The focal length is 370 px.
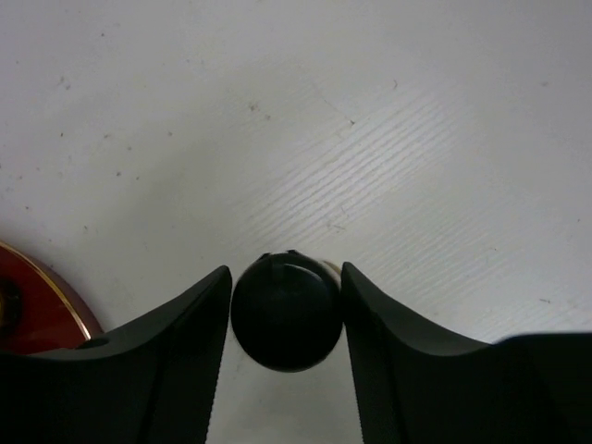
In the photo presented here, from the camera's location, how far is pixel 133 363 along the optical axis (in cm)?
6.4

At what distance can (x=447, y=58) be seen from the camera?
0.234 meters

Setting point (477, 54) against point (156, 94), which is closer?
point (477, 54)

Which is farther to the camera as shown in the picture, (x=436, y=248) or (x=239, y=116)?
(x=239, y=116)

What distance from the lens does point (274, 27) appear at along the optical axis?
9.86 inches

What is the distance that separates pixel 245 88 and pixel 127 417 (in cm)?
22.5

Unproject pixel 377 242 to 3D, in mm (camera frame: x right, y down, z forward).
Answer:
(50, 11, 227)

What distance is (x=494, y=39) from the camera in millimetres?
232

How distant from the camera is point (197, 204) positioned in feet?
0.797

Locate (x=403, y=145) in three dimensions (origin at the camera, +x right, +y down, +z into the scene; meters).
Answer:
(0.068, -0.051, 0.231)

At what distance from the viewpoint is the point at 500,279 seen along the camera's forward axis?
0.216m

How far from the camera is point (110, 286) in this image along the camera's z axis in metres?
0.244

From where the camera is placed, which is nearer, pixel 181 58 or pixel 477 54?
pixel 477 54

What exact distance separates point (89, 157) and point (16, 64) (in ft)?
0.323

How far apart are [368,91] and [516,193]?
11.2 cm

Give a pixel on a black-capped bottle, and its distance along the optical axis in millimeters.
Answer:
(284, 319), 121 millimeters

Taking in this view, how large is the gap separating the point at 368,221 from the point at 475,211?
0.215ft

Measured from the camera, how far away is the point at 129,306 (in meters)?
0.241
